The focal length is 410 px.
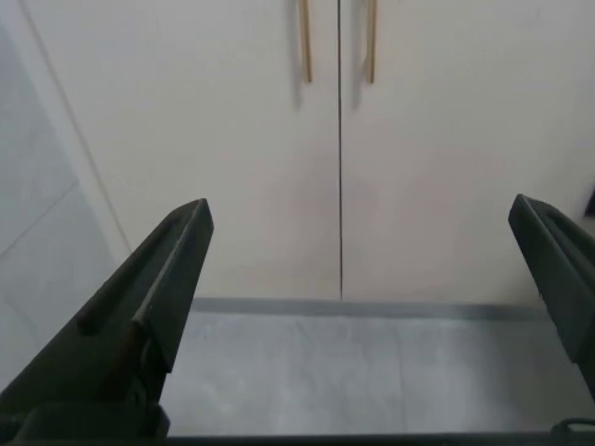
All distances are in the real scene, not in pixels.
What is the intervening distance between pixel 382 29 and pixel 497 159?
27.4cm

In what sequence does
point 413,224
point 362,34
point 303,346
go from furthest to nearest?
1. point 303,346
2. point 413,224
3. point 362,34

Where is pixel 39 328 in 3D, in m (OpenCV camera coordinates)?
(-0.388, 0.160, 0.629)

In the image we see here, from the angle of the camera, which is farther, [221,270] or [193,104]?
[221,270]

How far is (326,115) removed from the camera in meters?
0.600

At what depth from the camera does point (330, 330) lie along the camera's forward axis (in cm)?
92.8

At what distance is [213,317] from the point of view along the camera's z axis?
0.979 m

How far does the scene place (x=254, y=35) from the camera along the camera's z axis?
54.0cm

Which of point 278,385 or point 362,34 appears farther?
point 278,385

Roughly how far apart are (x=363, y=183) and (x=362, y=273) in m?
0.215

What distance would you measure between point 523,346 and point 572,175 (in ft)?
1.406

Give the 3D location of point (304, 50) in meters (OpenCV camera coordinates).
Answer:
(0.010, -0.226, 0.524)

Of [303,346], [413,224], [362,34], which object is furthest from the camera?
[303,346]

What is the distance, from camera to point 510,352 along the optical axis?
0.832 m

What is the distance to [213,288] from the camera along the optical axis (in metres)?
0.858

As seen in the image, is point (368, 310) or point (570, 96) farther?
point (368, 310)

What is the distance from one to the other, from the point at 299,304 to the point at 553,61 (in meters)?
0.696

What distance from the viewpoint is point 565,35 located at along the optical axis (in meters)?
0.488

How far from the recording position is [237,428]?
2.503 ft

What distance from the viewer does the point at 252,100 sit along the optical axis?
0.600 metres

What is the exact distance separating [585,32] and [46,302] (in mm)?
861

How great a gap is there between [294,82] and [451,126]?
0.244 meters

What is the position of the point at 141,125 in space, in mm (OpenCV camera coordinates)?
(-240, -151, 643)
